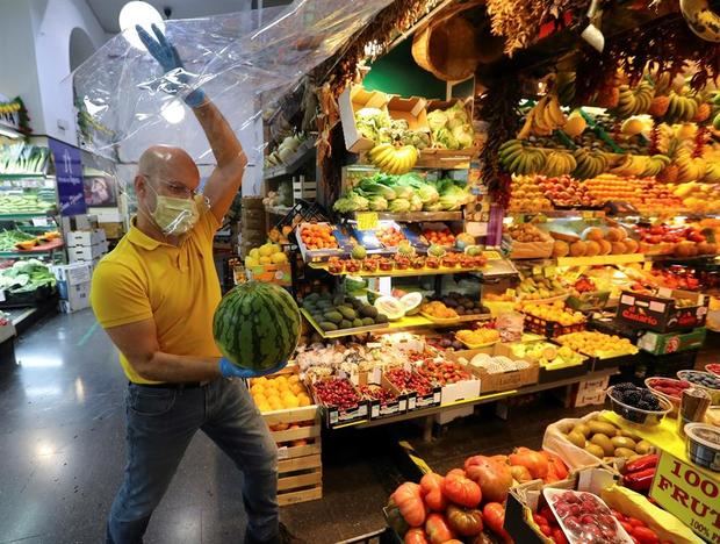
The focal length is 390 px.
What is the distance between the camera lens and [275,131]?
4.83 meters

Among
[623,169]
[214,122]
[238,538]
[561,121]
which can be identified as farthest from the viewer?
[623,169]

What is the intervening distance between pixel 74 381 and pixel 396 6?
4629 millimetres

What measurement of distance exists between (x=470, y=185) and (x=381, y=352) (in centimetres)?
187

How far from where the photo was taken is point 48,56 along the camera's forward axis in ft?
23.7

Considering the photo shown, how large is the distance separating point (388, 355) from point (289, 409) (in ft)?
3.19

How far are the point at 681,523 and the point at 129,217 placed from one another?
2536 mm

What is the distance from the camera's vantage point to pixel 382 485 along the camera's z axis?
2.68 meters

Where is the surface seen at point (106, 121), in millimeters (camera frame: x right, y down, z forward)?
(-862, -511, 1314)

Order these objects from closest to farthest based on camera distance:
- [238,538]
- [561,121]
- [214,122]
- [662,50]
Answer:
[214,122] < [238,538] < [662,50] < [561,121]

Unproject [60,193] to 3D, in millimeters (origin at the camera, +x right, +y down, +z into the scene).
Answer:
(-5628, -1475, 7285)

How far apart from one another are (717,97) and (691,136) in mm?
455

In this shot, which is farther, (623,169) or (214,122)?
(623,169)

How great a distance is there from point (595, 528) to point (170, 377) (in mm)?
1665

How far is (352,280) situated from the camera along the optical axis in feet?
12.6

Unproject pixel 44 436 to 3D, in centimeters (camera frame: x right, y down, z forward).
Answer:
(-259, 135, 318)

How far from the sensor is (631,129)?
4.28 metres

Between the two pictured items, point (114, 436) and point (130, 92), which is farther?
point (114, 436)

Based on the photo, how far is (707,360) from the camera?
4797mm

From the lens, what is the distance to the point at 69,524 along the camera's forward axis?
234 cm

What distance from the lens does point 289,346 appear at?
138 cm

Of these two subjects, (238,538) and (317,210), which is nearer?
(238,538)

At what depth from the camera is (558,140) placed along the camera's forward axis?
4.07 meters
